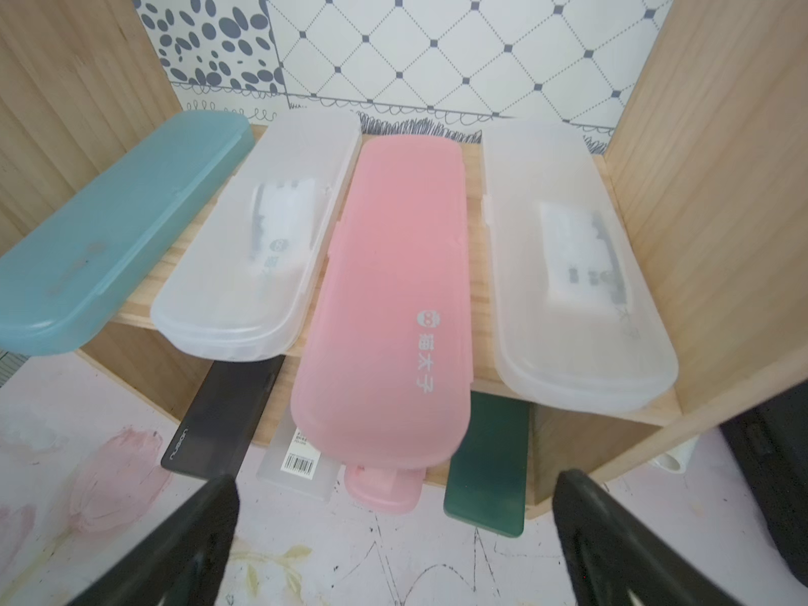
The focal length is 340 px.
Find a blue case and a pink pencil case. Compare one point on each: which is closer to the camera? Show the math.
Blue case: at (48, 295), depth ~ 17.3 cm
Pink pencil case: at (382, 390), depth ~ 14.3 cm
Depths: 14.3 < 17.3
Answer: pink pencil case
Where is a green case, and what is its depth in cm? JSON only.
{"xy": [489, 461], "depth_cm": 31.8}
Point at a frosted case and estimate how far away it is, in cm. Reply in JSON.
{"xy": [230, 306], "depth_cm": 16.9}
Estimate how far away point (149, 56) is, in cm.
27.7
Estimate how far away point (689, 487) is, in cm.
38.0
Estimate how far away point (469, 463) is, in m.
0.318
